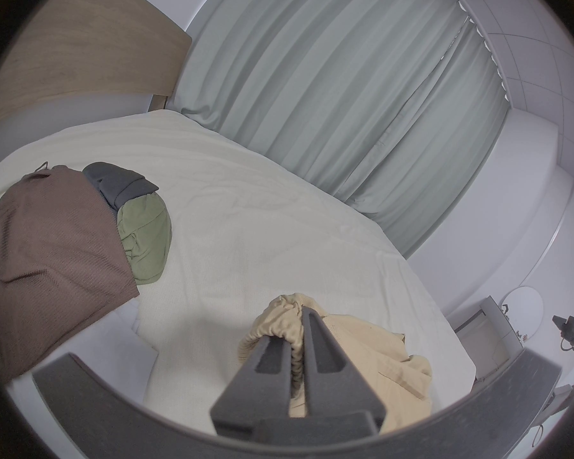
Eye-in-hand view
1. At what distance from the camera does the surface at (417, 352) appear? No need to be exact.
I'd say 325 mm.
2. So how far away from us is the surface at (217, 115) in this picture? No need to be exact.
Looks like 877 mm.
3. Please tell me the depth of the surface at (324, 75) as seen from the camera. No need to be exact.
Around 771 mm.
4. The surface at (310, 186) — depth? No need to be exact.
1116 mm from the camera.
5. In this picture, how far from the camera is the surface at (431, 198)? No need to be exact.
1326 mm or so.
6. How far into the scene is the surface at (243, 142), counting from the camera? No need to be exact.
It's 1000 mm away.
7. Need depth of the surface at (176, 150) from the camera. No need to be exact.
Looks like 464 mm.
